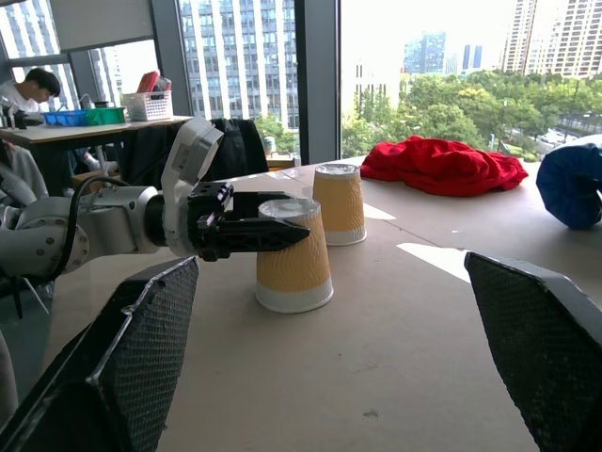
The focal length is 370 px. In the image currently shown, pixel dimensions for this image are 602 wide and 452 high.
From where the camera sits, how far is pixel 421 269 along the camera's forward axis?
0.373 m

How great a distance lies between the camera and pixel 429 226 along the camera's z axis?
469 mm

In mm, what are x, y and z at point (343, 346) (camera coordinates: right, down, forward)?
(35, 89, 280)

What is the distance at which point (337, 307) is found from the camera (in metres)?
0.325

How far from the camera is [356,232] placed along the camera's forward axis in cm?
43.0

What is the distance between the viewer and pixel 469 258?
0.324ft

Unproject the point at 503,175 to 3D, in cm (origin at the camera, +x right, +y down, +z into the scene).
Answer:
(32.0, -8.0, 57.4)

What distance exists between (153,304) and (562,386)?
78 mm

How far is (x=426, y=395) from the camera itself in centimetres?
23.1

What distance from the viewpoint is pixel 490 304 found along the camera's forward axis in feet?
0.294

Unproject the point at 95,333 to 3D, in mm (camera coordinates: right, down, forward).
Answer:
(-35, 18, 64)

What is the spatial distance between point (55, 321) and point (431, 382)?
0.311 meters

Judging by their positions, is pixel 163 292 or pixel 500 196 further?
pixel 500 196

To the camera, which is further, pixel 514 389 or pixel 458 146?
pixel 458 146

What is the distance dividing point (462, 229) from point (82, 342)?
1.516 ft

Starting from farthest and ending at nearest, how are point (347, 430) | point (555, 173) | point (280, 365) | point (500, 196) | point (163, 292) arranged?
point (500, 196)
point (555, 173)
point (280, 365)
point (347, 430)
point (163, 292)

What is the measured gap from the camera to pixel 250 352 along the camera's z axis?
0.278 metres

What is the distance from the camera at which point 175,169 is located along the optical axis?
29.4 cm

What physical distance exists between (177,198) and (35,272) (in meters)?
0.126

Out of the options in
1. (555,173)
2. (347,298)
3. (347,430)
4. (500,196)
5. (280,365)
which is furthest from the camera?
(500,196)

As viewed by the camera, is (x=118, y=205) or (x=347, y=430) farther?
(x=118, y=205)

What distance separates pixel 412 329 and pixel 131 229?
0.241 metres

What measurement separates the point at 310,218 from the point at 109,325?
9.70 inches
